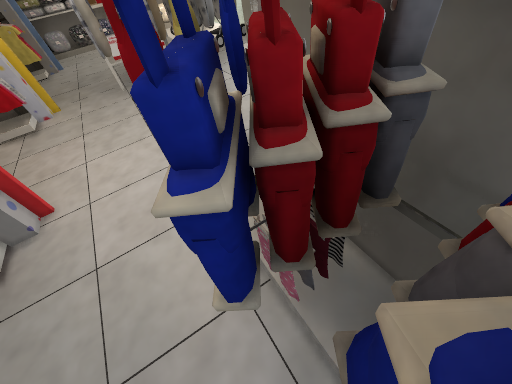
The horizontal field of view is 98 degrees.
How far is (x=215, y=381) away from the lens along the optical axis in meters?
0.782

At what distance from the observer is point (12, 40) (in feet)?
11.262

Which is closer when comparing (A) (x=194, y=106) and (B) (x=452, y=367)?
(B) (x=452, y=367)

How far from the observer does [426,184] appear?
0.542 metres

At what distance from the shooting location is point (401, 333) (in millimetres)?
91

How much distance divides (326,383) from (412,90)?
0.895 metres

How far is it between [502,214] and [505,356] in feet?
0.243

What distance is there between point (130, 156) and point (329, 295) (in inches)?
70.13

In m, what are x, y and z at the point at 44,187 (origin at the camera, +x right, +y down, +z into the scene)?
(-1.623, -0.035, 1.722)

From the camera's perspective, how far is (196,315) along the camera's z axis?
3.075 ft

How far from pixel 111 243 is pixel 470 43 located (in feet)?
5.107

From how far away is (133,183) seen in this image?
1596 millimetres

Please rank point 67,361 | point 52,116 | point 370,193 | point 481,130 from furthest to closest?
point 52,116 → point 67,361 → point 481,130 → point 370,193

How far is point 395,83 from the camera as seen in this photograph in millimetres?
229

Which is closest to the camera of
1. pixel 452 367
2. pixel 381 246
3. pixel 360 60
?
pixel 452 367

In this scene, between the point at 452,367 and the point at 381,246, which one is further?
the point at 381,246

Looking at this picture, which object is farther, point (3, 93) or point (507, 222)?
point (3, 93)

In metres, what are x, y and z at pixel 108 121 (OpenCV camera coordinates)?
(-1.554, -0.743, 2.363)

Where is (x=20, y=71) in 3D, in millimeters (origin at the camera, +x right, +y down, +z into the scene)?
(-2531, -1295, 2412)

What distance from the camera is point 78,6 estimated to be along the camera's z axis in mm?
411

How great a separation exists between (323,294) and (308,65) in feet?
2.573

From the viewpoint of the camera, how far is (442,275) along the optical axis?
0.178m

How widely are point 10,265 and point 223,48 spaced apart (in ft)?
12.106
